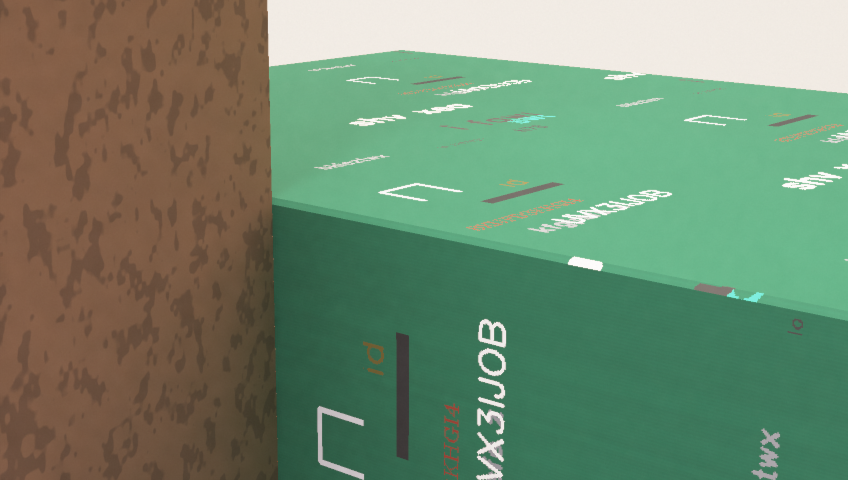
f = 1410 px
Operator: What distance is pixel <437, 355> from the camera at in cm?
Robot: 18.4
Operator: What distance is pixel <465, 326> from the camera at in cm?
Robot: 18.0
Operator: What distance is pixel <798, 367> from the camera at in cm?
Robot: 15.1
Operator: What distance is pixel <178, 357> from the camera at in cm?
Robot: 17.6
